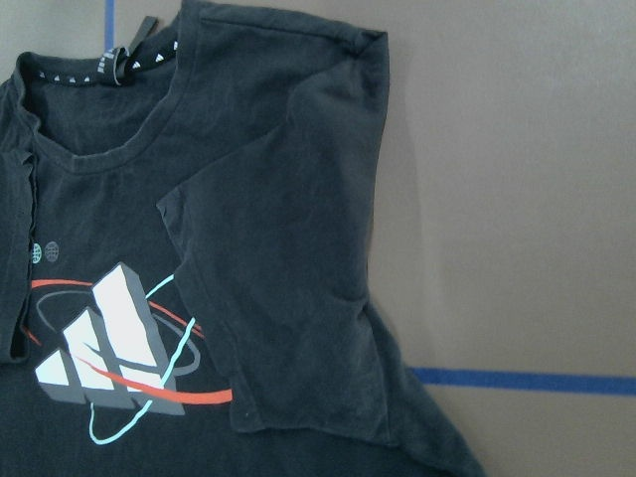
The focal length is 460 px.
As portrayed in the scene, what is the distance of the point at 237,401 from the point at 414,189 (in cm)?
18.4

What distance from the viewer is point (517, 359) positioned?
0.824ft

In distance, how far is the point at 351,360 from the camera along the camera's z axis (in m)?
0.280

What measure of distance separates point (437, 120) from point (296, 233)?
0.369ft

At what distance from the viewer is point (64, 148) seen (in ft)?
1.296

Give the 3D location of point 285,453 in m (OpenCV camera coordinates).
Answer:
(-0.022, 0.140, 0.298)

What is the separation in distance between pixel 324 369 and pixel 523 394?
11.4cm

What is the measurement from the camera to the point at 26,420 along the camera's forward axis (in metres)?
0.394

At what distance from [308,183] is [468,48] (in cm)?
12.5

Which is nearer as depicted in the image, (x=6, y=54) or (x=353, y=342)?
(x=353, y=342)

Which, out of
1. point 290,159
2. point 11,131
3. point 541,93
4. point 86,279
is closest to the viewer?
point 541,93

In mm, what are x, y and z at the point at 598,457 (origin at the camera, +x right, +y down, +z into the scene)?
(143, 113, 234)

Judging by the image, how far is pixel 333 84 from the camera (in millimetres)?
282

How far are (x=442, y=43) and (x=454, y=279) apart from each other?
0.467 ft

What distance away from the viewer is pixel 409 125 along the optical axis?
0.928 feet

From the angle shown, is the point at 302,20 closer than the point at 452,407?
No

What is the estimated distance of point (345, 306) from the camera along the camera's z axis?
11.24 inches

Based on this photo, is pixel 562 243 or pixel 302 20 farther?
pixel 302 20

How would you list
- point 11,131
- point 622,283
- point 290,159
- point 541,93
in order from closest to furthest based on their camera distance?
point 622,283
point 541,93
point 290,159
point 11,131

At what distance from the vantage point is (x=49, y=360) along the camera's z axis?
391 millimetres

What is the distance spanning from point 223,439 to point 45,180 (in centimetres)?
27.3

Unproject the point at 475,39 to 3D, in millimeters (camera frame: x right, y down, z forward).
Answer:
(92, -116, 270)

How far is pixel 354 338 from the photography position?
28.1cm
